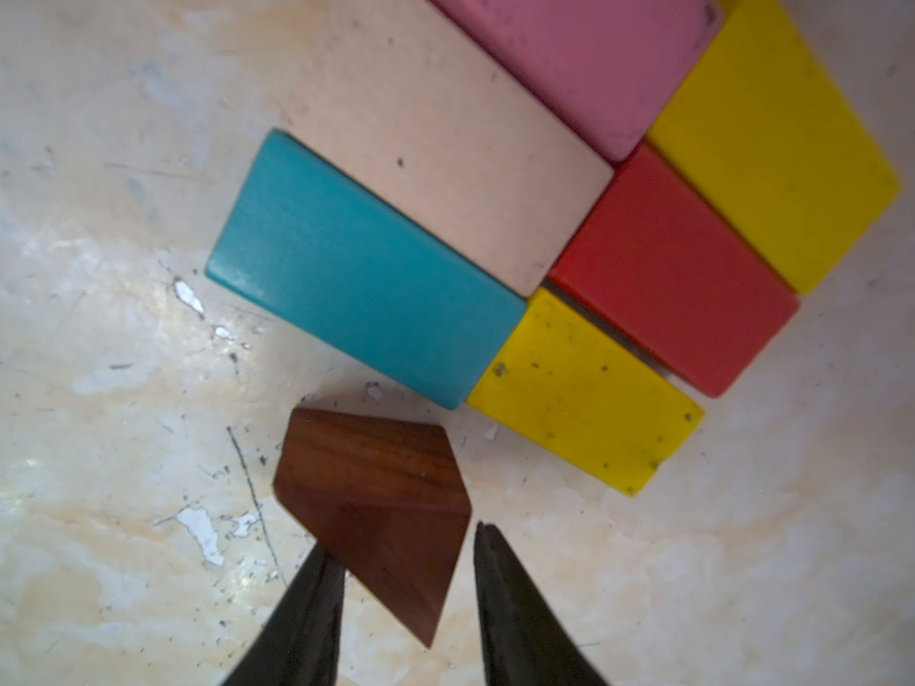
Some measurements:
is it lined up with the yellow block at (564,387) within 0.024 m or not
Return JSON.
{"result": false}
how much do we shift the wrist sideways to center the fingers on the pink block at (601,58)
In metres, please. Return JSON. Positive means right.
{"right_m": 0.035}
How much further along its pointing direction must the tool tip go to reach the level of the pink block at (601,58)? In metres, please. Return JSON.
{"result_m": 0.022}
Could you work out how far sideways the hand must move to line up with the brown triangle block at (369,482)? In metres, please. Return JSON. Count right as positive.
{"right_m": -0.009}
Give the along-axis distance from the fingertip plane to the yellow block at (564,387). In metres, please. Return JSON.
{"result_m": 0.016}
